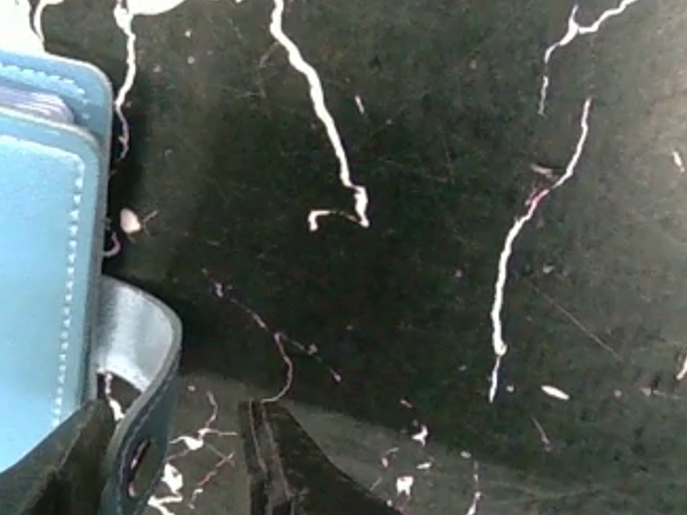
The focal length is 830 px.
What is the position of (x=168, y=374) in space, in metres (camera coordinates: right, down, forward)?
(-0.029, 0.020, 0.136)

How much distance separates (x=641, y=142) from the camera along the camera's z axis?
123mm

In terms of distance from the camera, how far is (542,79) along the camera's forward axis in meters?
0.121

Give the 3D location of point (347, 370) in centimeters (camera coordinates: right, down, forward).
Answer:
(0.1, 2.1, 15.3)

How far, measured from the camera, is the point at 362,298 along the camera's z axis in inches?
5.70

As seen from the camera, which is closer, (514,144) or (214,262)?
(514,144)

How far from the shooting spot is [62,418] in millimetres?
155

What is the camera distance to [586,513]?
156 millimetres

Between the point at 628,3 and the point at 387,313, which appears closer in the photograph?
the point at 628,3

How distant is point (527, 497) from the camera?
15.7 cm

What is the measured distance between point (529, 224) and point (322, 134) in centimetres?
3.4

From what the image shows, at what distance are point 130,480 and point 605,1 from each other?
0.314ft

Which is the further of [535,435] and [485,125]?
[535,435]

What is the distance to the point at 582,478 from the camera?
0.152 metres

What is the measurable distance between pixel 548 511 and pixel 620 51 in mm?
84

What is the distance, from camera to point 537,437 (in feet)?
0.493

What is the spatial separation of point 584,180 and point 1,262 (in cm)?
9.3

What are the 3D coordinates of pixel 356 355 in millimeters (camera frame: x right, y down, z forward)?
(2, 18, 151)

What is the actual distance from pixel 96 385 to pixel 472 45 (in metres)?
0.093

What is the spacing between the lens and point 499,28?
0.119 metres

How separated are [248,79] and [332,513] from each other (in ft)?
0.232
